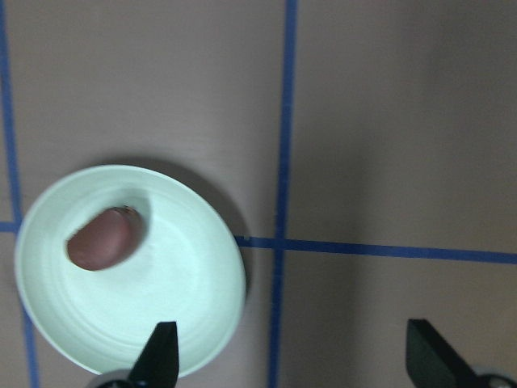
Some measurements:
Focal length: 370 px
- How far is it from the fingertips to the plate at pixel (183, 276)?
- 20.6 centimeters
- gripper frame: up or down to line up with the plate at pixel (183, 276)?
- down
